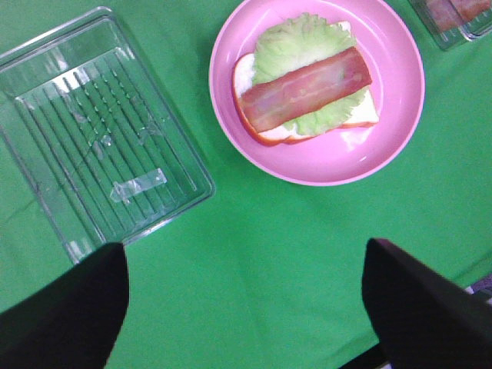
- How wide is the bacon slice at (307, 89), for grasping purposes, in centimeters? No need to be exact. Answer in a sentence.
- I'd say 4 centimetres.
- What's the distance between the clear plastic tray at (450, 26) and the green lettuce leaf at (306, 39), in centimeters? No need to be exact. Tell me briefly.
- Estimated: 15 centimetres.
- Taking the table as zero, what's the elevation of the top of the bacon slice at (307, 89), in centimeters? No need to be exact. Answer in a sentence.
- Its top is 3 centimetres up.
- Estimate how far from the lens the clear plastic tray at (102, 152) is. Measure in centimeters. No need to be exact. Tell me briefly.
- 37 centimetres from the camera.
